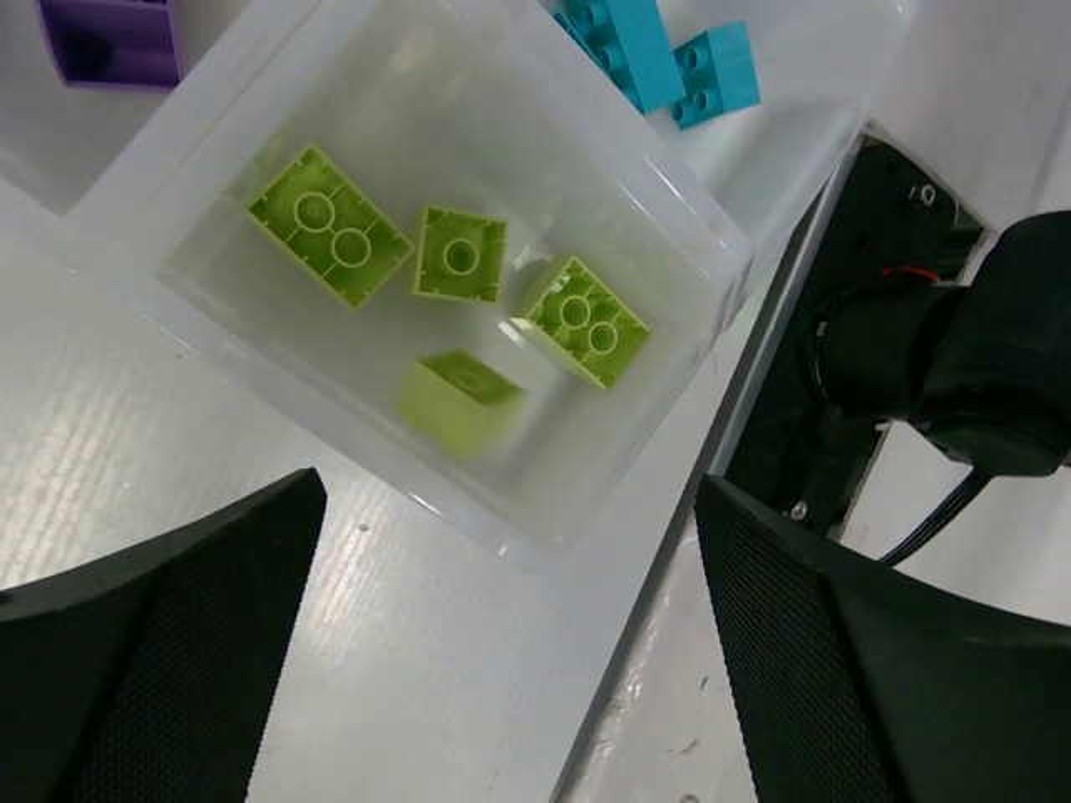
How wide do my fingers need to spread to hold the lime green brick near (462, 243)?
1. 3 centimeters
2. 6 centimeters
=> 1
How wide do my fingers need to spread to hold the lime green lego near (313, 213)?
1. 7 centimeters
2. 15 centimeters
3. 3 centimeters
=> 3
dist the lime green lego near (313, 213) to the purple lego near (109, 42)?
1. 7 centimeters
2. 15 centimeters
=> 1
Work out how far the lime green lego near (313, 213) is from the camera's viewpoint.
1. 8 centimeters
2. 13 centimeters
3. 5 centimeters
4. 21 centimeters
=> 4
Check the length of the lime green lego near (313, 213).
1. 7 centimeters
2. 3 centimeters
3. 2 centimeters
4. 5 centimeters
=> 4
